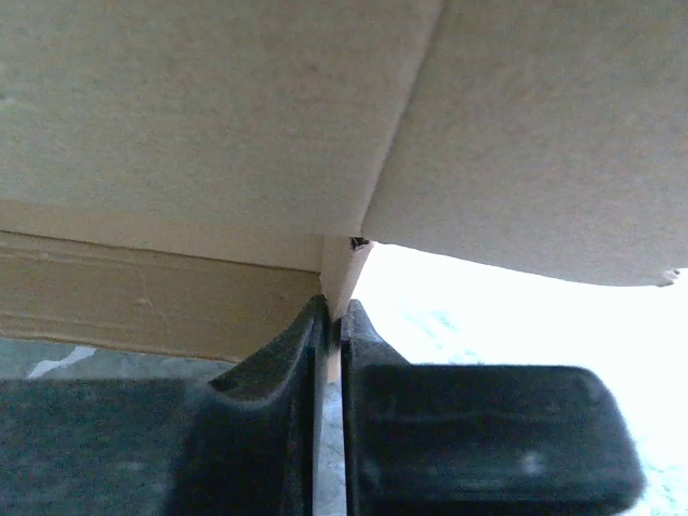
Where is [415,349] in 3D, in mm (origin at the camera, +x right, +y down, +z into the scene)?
(30, 38, 176)

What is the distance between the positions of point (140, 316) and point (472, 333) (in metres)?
0.14

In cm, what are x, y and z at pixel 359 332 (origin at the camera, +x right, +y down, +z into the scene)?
(0.4, 1.9, 11.1)

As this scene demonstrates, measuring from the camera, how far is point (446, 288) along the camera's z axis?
0.635ft

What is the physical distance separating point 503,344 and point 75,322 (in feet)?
0.58

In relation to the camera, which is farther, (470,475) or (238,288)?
(238,288)

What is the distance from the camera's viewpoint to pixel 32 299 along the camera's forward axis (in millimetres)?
174

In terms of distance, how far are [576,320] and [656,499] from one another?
7.0 cm

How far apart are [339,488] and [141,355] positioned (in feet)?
0.30

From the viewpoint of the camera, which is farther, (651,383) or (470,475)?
(651,383)

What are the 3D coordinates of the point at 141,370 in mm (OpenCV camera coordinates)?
(-78, 43, 164)

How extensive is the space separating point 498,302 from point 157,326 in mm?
146

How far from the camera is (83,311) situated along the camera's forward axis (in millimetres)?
173

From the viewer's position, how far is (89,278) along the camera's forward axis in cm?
17.8

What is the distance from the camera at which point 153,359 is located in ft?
0.55

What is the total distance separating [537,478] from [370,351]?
6.7cm

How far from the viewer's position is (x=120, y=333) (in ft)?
0.56

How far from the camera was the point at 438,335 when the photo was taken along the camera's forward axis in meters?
0.18

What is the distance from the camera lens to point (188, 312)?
176mm

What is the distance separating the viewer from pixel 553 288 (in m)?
0.20
